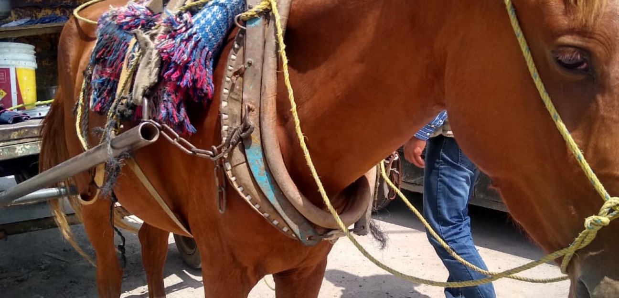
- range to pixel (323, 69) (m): 1.86
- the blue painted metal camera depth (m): 1.87
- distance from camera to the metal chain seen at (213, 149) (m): 1.91
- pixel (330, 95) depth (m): 1.85
